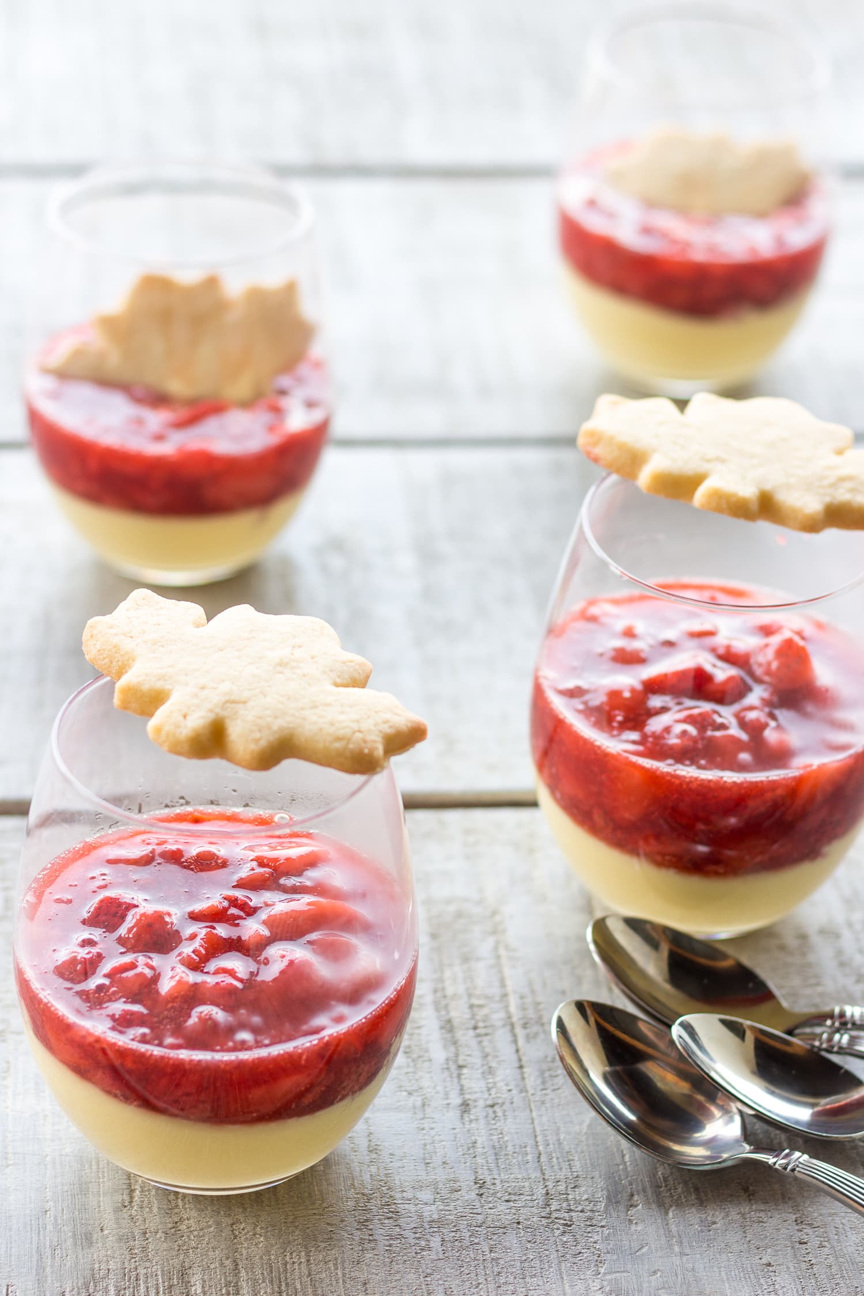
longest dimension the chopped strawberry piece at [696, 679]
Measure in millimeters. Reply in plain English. The longest measurement of the chopped strawberry piece at [696, 679] is around 25 mm.
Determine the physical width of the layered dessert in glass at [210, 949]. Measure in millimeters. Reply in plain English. The real width of the layered dessert in glass at [210, 949] is roughly 85 mm.
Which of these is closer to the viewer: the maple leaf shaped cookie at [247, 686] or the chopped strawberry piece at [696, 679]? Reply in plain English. Between the maple leaf shaped cookie at [247, 686] and the chopped strawberry piece at [696, 679], the one more in the foreground is the maple leaf shaped cookie.
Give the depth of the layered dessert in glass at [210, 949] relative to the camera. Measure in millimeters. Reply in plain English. Seen from the camera, the layered dessert in glass at [210, 949] lies at a depth of 465 mm.
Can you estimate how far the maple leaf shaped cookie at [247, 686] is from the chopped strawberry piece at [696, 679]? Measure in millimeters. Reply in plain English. The maple leaf shaped cookie at [247, 686] lies at a distance from the chopped strawberry piece at [696, 679] of about 126 mm.
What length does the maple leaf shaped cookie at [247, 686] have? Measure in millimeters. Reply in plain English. In real life, the maple leaf shaped cookie at [247, 686] is about 73 mm long.
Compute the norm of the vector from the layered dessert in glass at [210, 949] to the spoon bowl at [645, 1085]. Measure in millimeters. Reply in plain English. As the crow flies, the layered dessert in glass at [210, 949] to the spoon bowl at [645, 1085] is 115 mm.
